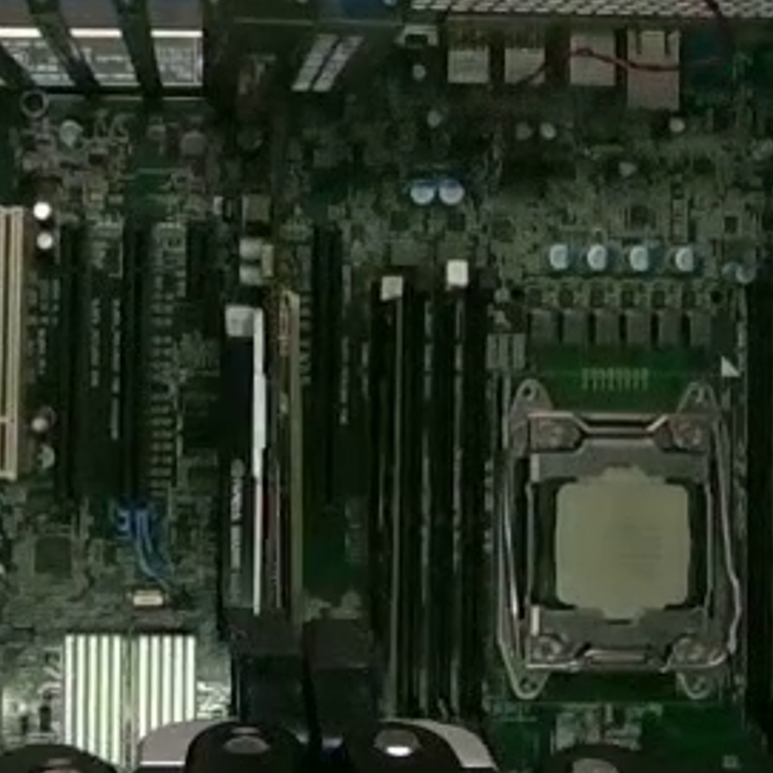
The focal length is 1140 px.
**Question:** Estimate the processor's real width, not how big it looks in the image. (in meters)
**Answer:** approximately 0.04 m

